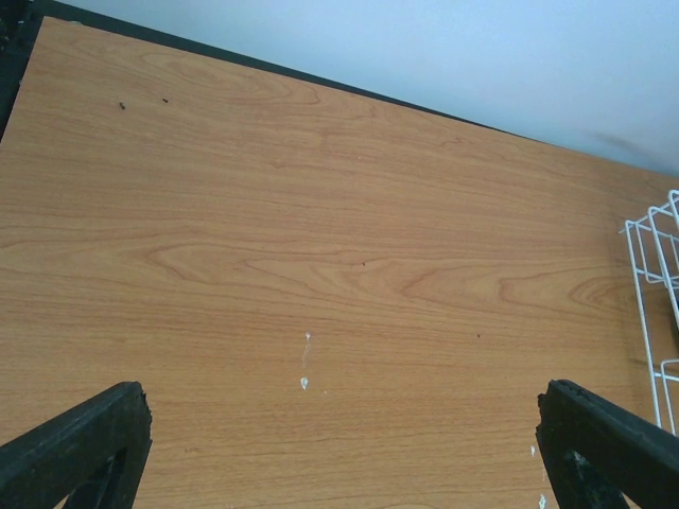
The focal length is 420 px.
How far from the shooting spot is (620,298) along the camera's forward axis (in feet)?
1.494

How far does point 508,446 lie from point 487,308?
4.65 inches

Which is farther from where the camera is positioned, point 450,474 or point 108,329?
point 450,474

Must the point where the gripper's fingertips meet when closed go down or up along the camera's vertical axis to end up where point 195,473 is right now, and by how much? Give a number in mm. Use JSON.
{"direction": "down", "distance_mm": 101}

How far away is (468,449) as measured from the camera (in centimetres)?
32.6

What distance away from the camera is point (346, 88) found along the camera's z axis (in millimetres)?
444

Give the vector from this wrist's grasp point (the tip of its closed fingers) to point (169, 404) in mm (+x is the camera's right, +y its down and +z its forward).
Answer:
(-108, 61, 170)

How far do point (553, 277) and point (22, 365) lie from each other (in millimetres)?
455

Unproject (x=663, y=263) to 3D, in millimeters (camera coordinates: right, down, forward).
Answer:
(354, 8, 444)

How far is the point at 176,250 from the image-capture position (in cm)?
30.3

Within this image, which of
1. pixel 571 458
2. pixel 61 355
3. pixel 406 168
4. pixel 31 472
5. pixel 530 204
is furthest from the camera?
pixel 530 204

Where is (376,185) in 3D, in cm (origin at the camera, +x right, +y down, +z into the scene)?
(3.8, -6.6, 39.1)

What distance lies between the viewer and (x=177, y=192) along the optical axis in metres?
0.319

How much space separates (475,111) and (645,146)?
0.252 meters

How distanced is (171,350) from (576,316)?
38.5 cm

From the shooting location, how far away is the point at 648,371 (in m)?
0.429

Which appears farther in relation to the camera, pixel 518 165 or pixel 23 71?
pixel 518 165

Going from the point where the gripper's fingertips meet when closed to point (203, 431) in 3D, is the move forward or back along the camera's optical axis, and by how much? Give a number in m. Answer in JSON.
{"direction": "forward", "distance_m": 0.171}

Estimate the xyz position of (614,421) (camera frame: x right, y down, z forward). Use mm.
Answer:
(47, 28, 70)

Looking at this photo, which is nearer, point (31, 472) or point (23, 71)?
point (31, 472)

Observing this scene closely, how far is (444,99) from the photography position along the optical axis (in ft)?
1.528

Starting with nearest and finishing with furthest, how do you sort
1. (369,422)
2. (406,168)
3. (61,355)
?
(61,355)
(369,422)
(406,168)

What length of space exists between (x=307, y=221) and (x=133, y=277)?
0.140 meters

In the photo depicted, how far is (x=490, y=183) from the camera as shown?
0.448 meters

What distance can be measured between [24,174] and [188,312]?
0.148 m

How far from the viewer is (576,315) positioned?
0.422 metres

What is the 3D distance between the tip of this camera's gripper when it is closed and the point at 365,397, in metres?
0.230
